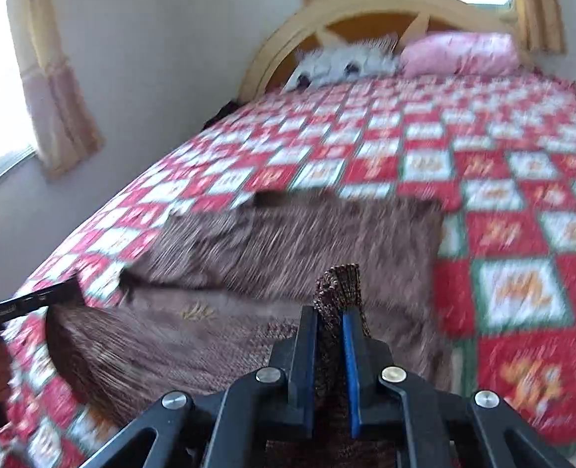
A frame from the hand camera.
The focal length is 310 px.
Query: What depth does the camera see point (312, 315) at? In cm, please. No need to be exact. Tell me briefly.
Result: The distance from the camera to point (312, 315) is 11 cm.
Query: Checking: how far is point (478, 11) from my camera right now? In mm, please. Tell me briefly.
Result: The camera sees point (478, 11) at a depth of 1081 mm.
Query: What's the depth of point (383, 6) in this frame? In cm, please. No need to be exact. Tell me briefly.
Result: Point (383, 6) lies at roughly 130 cm from the camera.
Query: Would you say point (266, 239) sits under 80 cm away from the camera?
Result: Yep
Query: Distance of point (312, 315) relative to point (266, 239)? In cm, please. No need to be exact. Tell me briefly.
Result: A string stretched from point (266, 239) to point (312, 315) would measure 28 cm.
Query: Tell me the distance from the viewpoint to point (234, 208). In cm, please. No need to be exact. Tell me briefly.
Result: Measured from the camera, point (234, 208) is 49 cm away.
